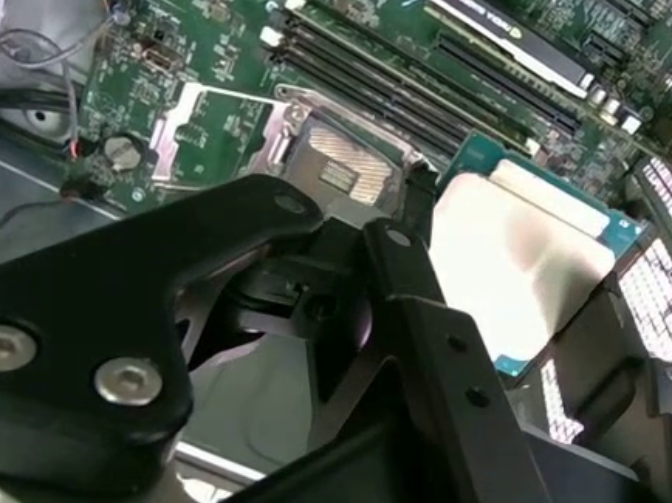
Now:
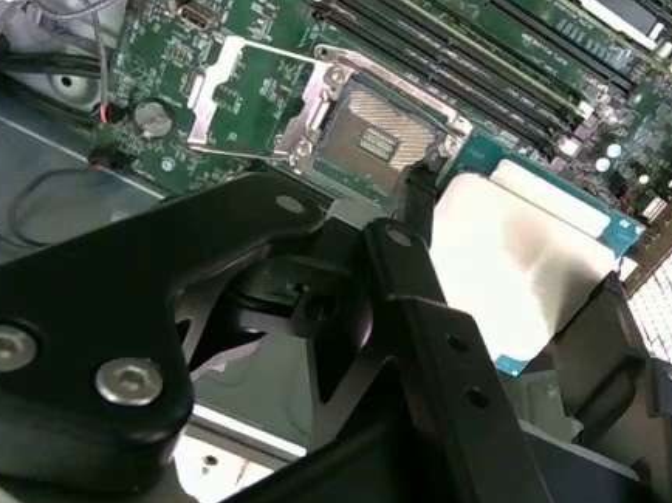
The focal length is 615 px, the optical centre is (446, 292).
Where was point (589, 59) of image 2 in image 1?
[535, 99]
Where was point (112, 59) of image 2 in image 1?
[82, 96]
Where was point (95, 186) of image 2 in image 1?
[66, 218]
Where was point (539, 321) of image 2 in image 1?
moved
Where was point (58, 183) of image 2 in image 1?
[29, 216]
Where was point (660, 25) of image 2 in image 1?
[591, 75]
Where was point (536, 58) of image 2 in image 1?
[486, 96]
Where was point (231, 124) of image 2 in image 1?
[197, 157]
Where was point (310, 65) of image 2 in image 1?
[269, 106]
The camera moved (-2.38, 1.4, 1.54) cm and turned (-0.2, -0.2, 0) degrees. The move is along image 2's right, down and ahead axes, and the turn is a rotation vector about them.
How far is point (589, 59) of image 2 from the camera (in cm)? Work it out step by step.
In image 1: (535, 99)
Lens distortion: small
Without the rotation = (535, 99) rotated by (0.2, 0.2, 0) degrees = (537, 97)
Disparity in x = 537 - 589 = -52 px
Pixels from centre = 537 - 446 = 91 px
Depth = (focal length * move right - pixels from centre * move ahead) / disparity = (615 * (-2.38) - 91 * 1.54) / (-52) = (-1463.7 - 140.14) / (-52) = -1603.84 / (-52) = 30.8 cm
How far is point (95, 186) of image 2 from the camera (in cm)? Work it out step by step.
In image 1: (66, 218)
Lens distortion: small
Without the rotation = (66, 218) rotated by (0.2, 0.2, 0) degrees = (69, 216)
Disparity in y = 216 - 186 = 30 px
Pixels from centre = 216 - 292 = -76 px
Depth = (focal length * move down - pixels from centre * move ahead) / disparity = (615 * 1.4 - (-76) * 1.54) / 30 = (861 - (-117.04)) / 30 = 978.04 / 30 = 32.6 cm
